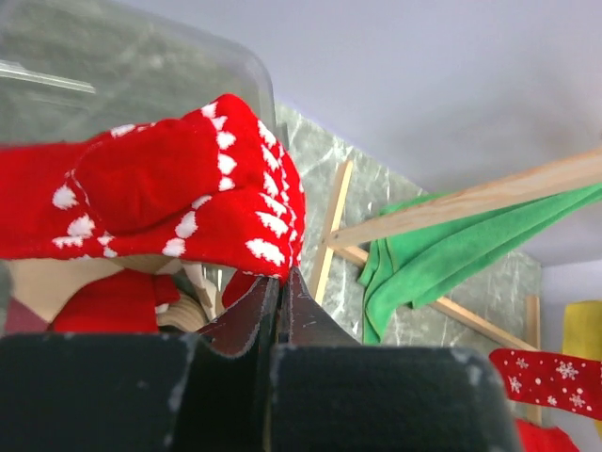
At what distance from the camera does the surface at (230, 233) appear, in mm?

Close to 123 mm.

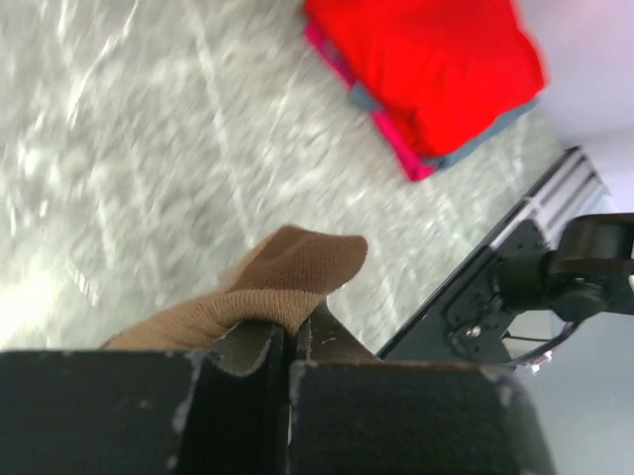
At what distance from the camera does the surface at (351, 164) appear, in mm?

Close to 392 mm.

